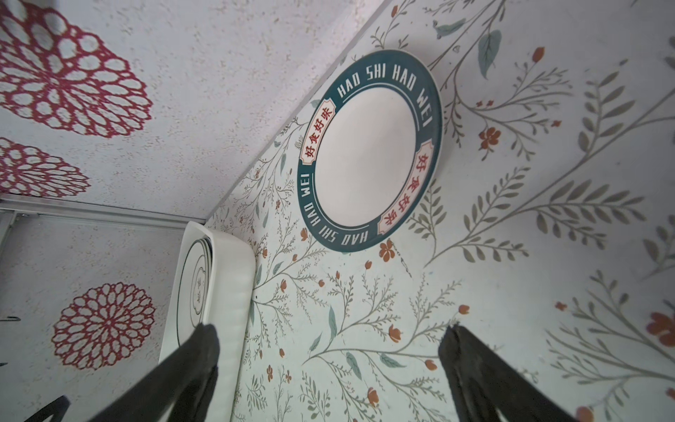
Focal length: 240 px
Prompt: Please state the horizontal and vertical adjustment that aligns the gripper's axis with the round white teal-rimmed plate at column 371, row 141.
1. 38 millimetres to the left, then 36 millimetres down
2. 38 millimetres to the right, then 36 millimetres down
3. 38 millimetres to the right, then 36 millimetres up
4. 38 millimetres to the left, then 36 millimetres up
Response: 3

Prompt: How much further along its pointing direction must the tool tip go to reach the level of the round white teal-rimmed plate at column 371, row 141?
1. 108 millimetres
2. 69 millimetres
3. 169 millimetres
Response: 3

